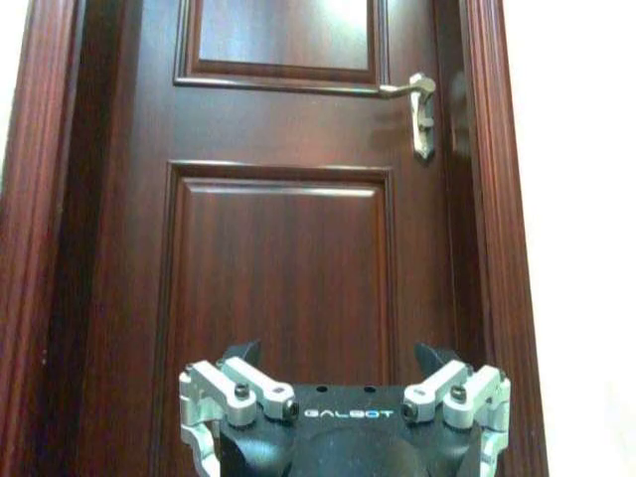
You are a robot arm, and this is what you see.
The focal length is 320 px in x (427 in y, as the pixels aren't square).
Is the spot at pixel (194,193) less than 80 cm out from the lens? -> yes
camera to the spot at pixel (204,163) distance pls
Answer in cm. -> approximately 63.3 cm
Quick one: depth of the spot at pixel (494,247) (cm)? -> approximately 55.3 cm
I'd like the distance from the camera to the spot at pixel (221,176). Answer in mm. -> approximately 634 mm
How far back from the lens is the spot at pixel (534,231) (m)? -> approximately 0.582 m
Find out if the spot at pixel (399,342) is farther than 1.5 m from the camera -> no
